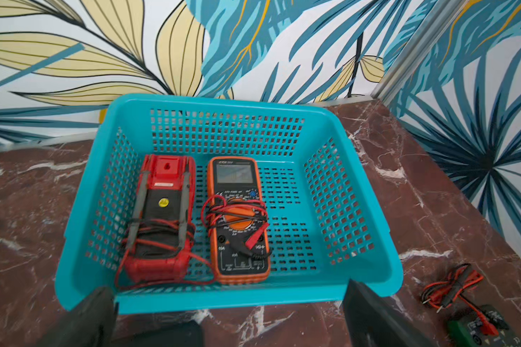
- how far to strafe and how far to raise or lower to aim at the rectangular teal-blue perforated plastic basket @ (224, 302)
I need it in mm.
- left by 6 mm, then down by 123 mm
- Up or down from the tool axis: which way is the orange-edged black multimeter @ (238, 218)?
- down
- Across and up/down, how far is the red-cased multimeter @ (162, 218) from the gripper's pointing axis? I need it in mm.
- left by 86 mm, then down by 114 mm
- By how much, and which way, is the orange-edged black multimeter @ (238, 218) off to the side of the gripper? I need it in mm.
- right by 11 mm
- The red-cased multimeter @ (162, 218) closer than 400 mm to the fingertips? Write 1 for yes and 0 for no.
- 1
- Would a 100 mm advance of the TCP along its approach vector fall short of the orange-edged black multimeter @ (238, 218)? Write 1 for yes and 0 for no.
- 1
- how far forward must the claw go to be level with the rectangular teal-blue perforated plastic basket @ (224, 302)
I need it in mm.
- 78 mm
